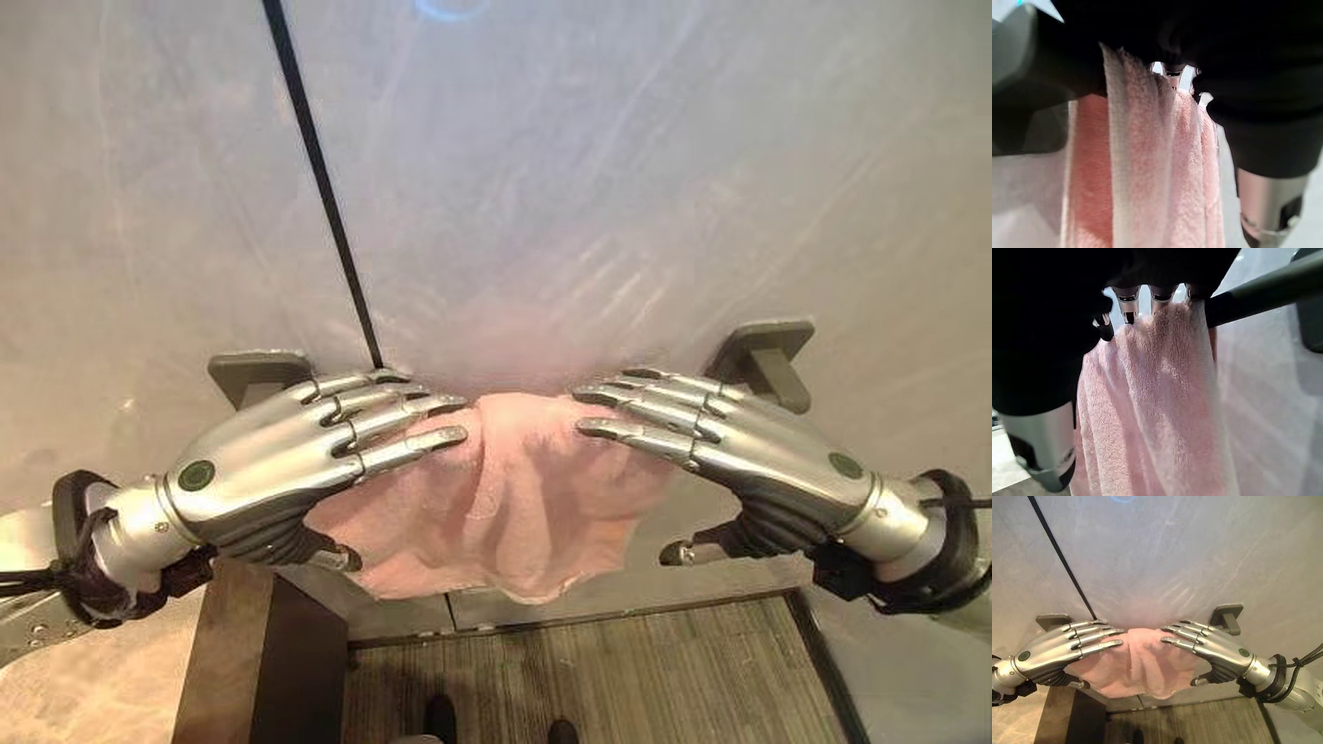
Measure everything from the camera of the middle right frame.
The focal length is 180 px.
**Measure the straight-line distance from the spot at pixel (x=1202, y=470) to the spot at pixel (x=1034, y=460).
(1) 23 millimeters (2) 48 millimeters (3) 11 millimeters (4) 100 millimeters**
(4)

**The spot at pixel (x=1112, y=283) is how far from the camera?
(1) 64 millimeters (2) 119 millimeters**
(1)

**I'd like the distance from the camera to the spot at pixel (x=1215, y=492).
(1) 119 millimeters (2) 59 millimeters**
(1)

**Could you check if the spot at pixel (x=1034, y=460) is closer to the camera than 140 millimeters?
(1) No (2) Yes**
(2)

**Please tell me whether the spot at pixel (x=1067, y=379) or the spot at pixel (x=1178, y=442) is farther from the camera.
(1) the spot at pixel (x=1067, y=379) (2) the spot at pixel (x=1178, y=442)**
(2)

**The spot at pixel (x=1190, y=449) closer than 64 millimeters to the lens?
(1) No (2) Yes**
(1)

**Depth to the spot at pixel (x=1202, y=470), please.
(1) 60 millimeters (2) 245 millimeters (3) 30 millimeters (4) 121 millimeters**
(4)

